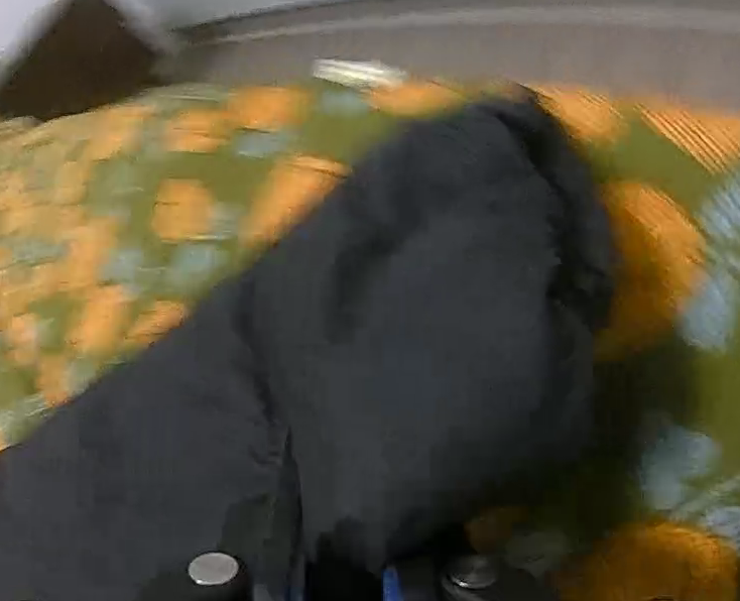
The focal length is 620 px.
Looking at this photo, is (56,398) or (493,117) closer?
(493,117)

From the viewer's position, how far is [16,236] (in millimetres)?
438

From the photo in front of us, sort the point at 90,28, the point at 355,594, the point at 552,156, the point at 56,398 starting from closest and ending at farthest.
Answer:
the point at 355,594
the point at 552,156
the point at 56,398
the point at 90,28

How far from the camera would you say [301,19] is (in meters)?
1.469

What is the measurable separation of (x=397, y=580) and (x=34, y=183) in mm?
500

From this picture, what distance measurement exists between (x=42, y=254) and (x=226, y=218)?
0.628 feet

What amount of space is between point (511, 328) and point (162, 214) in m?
0.224

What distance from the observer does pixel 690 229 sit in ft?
0.415

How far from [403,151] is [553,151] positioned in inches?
1.42

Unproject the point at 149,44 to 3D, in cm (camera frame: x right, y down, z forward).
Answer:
(-56.6, -66.0, 143.5)

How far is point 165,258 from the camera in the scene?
266mm

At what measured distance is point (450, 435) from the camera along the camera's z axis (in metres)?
0.094

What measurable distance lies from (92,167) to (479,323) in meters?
0.335

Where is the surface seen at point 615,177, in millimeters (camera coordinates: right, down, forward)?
(61, -30, 144)

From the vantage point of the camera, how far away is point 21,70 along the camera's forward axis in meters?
1.235

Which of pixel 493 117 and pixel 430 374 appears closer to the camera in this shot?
pixel 430 374

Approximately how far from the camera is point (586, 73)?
908 millimetres

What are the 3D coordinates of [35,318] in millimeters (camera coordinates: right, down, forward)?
(-202, 12, 337)

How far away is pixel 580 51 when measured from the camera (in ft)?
3.060

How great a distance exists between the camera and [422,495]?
89 millimetres

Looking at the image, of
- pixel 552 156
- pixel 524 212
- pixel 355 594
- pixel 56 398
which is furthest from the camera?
pixel 56 398
